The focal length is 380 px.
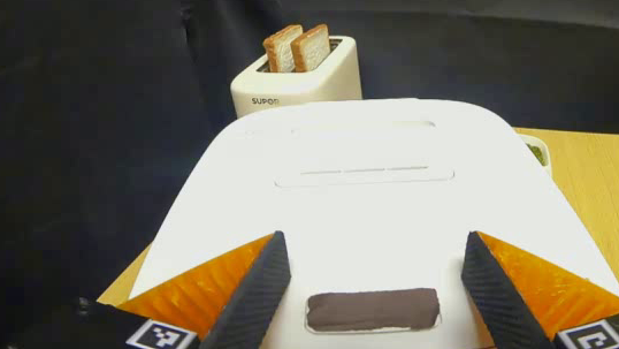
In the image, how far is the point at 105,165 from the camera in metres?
0.67

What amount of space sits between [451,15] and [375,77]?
18.8cm

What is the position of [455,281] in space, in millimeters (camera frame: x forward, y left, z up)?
(157, -64, -60)

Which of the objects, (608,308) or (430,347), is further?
(430,347)

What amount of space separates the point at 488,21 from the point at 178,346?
0.64 m

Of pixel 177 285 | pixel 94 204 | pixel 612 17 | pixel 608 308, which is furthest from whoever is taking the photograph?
pixel 94 204

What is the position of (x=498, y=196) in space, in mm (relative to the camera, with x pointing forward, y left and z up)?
(193, -107, -18)

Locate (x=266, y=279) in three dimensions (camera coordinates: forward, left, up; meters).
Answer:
(0.140, 0.018, -0.047)

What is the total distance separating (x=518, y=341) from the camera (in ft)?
0.28

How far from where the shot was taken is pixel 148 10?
0.60 m

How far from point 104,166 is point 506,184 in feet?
2.33

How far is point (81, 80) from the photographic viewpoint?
56.4 centimetres

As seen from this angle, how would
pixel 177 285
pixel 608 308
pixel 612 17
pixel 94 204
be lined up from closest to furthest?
pixel 608 308
pixel 177 285
pixel 612 17
pixel 94 204

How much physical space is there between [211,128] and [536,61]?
0.69 meters

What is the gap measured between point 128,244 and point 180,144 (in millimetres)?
295

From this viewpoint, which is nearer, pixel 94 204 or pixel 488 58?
pixel 488 58

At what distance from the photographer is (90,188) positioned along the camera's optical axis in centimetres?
65.6

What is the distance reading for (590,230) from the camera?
33.2cm

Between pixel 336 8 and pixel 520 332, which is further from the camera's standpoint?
pixel 336 8

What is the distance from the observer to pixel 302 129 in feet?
0.94

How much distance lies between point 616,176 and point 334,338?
0.48m

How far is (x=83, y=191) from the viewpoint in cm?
64.7

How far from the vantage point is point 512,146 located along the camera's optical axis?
216 millimetres
